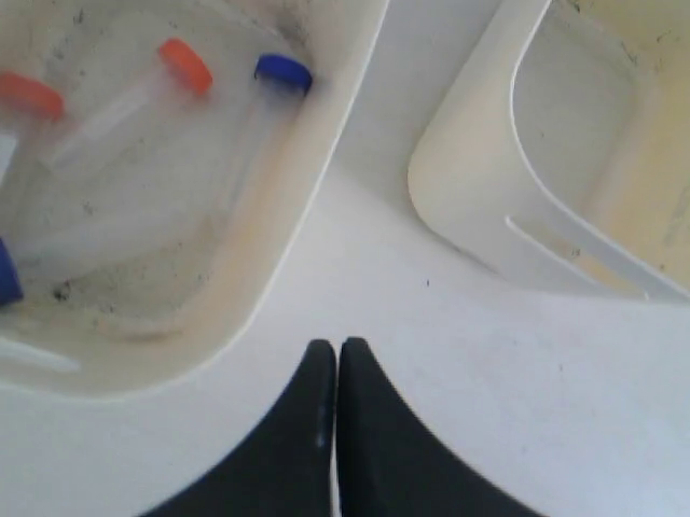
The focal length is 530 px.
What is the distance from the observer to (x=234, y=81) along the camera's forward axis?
0.335m

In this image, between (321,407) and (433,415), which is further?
(433,415)

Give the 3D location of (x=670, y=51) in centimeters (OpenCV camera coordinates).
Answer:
(23.5, -13.2, 38.6)

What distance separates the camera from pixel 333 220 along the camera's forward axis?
339 mm

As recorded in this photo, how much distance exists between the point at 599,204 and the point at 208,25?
0.974ft

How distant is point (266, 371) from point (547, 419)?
190mm

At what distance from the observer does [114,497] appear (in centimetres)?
28.3

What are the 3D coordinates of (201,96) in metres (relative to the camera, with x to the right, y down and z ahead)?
(-0.087, -0.085, 0.328)

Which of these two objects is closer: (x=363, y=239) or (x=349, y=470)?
(x=349, y=470)

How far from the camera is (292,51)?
0.348m

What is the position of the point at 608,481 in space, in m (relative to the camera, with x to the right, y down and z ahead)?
(0.178, 0.166, 0.360)

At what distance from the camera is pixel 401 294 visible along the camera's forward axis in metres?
0.343

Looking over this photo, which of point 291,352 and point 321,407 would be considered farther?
point 291,352

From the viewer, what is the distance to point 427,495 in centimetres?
6.3

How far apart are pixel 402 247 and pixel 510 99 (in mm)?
144

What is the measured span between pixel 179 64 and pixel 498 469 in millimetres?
323

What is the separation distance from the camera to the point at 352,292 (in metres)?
0.335

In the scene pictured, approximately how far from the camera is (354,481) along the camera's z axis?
8.2 centimetres

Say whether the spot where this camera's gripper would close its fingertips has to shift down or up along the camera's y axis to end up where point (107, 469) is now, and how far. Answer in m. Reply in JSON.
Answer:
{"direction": "down", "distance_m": 0.092}

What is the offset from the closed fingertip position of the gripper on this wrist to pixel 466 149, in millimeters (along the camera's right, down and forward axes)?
(62, -75, 147)

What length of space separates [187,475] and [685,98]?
0.395m

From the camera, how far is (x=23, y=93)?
0.294m

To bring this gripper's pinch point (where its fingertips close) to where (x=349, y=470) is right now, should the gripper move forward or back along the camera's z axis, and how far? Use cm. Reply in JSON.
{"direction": "back", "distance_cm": 3.1}

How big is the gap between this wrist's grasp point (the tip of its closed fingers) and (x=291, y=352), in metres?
0.206

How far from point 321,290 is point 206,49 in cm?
16.7
